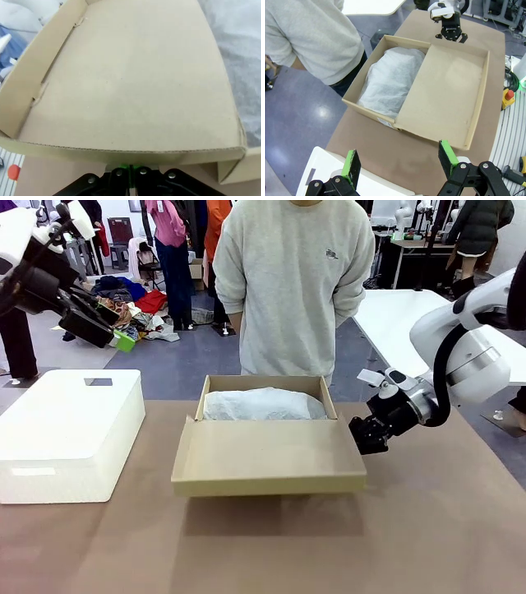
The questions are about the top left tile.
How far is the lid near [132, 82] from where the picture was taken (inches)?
6.4 in
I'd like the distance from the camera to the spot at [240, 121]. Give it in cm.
11.2 cm
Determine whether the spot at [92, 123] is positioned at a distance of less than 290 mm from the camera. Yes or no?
Yes
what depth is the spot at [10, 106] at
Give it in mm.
162 mm
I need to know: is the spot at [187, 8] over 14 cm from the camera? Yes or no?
Yes
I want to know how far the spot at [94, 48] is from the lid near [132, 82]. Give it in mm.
87 mm
